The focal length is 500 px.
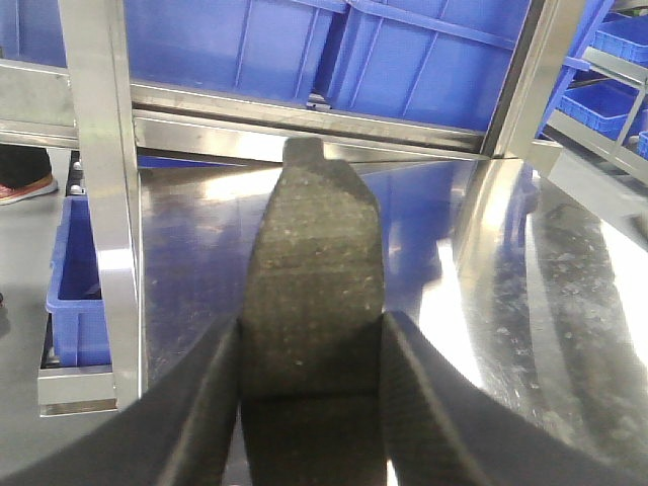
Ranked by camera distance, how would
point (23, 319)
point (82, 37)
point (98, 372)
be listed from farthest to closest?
point (23, 319)
point (98, 372)
point (82, 37)

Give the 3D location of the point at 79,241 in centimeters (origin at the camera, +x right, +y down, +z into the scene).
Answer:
(-47.3, 4.0, 102.7)

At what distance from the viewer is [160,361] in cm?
40.0

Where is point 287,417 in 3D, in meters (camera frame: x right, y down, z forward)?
(-0.005, 0.045, 0.114)

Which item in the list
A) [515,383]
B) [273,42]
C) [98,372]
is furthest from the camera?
[98,372]

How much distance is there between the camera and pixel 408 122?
2.623ft

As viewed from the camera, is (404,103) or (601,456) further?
(404,103)

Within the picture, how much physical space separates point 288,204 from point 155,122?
0.55m

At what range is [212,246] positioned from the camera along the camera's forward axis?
529 millimetres

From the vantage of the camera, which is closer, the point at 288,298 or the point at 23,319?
the point at 288,298

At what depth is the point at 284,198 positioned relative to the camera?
4.79 inches

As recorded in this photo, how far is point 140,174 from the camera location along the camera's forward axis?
0.65 metres

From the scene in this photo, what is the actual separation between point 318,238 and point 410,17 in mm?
692

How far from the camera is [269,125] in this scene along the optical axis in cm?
71.9

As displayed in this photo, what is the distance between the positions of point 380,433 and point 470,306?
413 mm

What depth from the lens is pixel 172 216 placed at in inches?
22.41

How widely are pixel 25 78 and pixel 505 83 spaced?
26.20 inches

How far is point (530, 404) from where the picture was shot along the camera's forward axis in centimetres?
40.5

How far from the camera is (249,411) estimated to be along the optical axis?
0.372 ft

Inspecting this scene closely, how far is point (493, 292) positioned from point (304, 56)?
0.45 m

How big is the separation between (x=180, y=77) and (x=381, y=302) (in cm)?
69.3

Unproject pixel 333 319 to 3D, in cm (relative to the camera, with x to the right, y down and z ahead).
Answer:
(0.5, 2.2, 11.2)

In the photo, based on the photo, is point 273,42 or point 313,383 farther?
point 273,42
